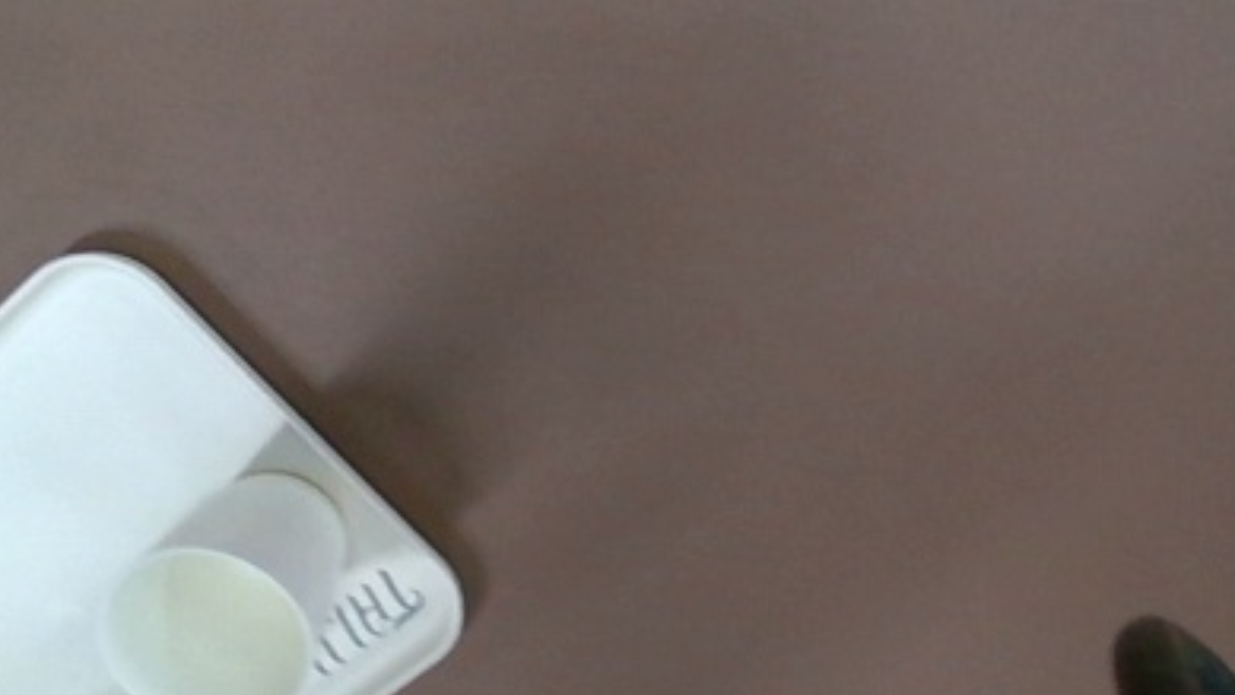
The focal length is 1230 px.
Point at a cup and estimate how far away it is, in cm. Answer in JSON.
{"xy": [207, 617], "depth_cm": 43.6}
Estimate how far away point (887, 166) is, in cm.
45.2
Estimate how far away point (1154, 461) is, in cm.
49.4
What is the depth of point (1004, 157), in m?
0.450
